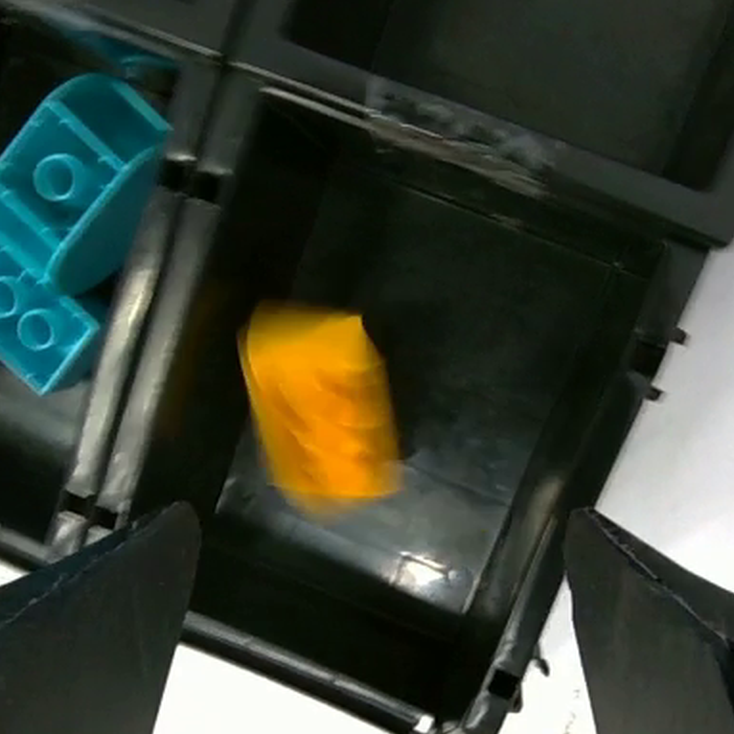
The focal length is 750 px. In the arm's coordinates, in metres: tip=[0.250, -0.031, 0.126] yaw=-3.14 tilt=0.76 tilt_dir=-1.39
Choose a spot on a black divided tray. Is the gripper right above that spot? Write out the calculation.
Black divided tray: pixel (501, 167)
Spot straight below the gripper: (446, 444)
Gap right in the picture ≈ 0.022 m
Gap up in the picture ≈ 0.074 m
Picture right, in the arm's axes = (cos(yaw), sin(yaw)) = (cos(-3.14), sin(-3.14)) = (-1.000, -0.002)
Picture up, in the arm's axes = (-sin(yaw), cos(yaw)) = (0.002, -1.000)
Move = gap right × picture right + gap up × picture up = 0.022 × (-1.000, -0.002) + 0.074 × (0.002, -1.000) = (-0.022, -0.074) m
Goal = tip + move = (0.250, -0.031) + (-0.022, -0.074) = (0.228, -0.105) m
Length of the move = √((-0.022)² + (-0.074)²) = 0.077 m
Lined up (within 0.02 m)? 0.077 ≥ 0.02, so no
